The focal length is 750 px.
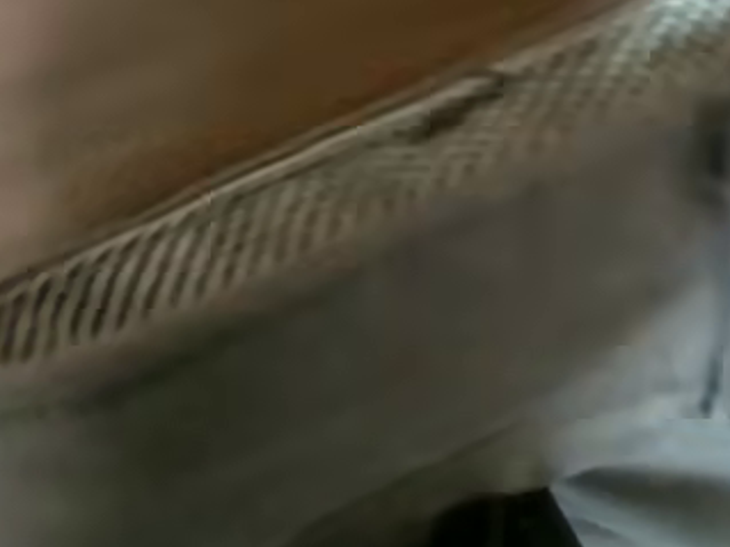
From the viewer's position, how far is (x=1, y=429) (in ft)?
0.340

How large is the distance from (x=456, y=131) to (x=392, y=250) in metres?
0.016

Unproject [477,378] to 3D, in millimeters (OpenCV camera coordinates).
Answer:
(14, 13, 92)

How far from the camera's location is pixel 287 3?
0.252 feet

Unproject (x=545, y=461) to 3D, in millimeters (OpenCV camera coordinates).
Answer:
(24, 25, 96)

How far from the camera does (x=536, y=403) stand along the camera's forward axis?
0.303 feet

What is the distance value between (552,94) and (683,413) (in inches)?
1.80

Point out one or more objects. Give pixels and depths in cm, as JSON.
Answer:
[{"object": "ribbed waistband", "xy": [365, 197], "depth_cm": 8.4}]

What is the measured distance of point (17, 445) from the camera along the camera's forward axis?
0.343 ft

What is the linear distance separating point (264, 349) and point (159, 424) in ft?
0.059

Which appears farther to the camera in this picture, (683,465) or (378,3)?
(683,465)

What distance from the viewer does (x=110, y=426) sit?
0.101m

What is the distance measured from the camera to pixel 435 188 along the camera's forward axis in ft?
0.272

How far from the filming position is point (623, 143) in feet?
0.258

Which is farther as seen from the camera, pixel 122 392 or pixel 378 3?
pixel 122 392

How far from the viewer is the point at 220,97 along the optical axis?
8.2 centimetres
